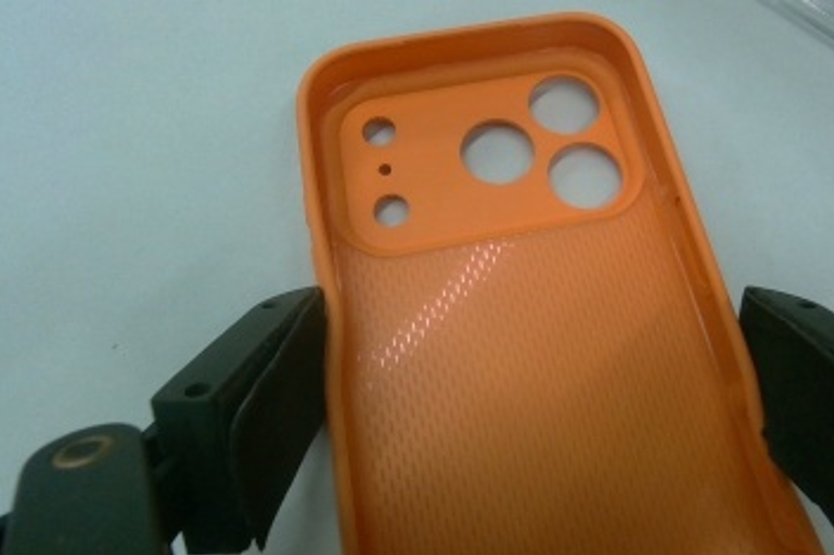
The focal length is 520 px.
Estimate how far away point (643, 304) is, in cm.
9.4
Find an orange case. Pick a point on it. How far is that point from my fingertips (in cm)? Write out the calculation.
Where the fingertips would meet: at (525, 319), depth: about 11.4 cm
Orange case: at (546, 404), depth: about 8.9 cm
Ahead = object depth - fingertip depth = 8.9 - 11.4 = -2.5 cm
Right of the fingertips: about 0.2 cm
Down from the fingertips: about 1.3 cm
Total distance = sqrt(ahead^2 + right^2 + down^2) = sqrt((-2.5)^2 + 0.2^2 + 1.3^2) = 2.8 cm
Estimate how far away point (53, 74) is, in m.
0.129
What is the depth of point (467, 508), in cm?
8.3
